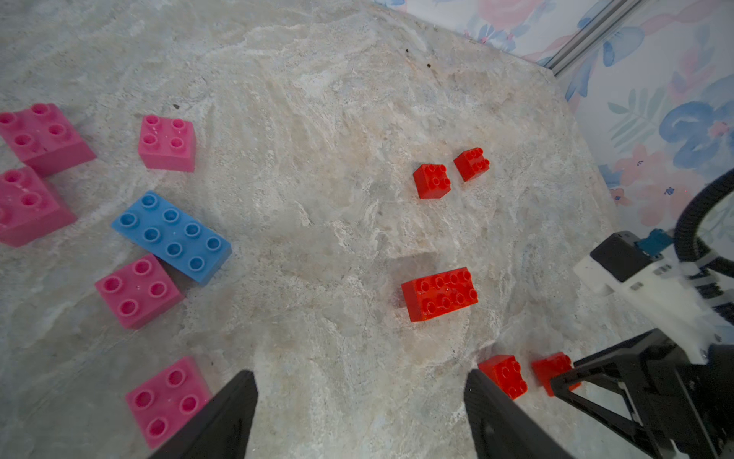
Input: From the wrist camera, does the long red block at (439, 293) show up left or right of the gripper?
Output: It's right for the long red block at (439, 293).
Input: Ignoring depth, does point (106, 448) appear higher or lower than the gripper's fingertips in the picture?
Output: Point (106, 448) is lower in the picture.
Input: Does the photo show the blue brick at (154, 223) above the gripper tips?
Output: Yes.
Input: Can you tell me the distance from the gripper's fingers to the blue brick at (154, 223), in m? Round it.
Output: Something like 0.17 metres.
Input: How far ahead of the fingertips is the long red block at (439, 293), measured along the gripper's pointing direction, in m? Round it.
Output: The long red block at (439, 293): 0.11 metres.
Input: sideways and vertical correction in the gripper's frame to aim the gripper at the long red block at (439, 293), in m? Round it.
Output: It's 0.07 metres to the right and 0.05 metres down.
